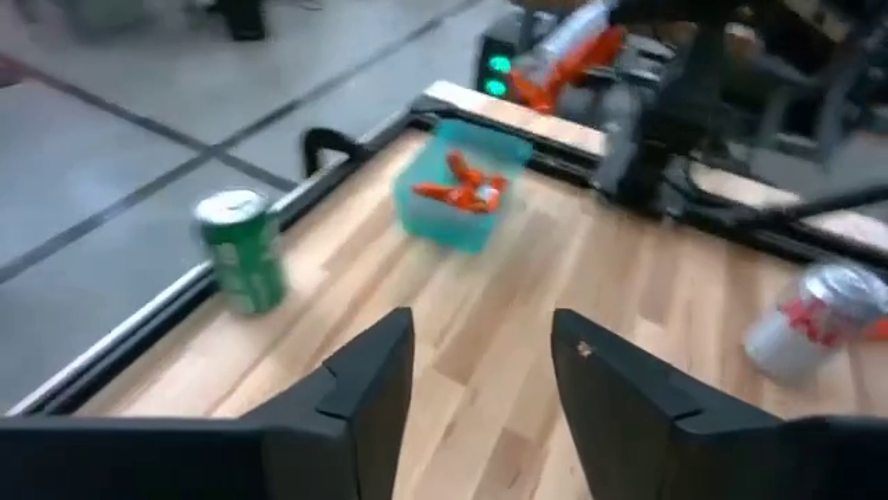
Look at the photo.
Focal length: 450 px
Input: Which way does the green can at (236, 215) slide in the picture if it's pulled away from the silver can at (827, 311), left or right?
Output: left
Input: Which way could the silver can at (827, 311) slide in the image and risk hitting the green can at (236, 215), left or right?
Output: left
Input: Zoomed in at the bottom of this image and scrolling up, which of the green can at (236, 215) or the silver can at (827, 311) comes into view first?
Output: the silver can
